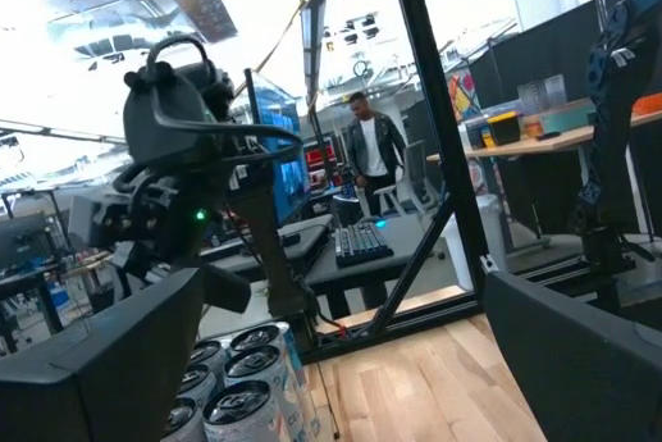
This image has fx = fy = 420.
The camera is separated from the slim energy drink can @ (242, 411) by 30.4cm.
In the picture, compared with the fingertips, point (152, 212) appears higher.
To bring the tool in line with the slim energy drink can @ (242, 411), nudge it left.
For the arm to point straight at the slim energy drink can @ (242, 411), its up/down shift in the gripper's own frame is 18.4cm down.
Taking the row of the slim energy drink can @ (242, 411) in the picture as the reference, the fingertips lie above it.
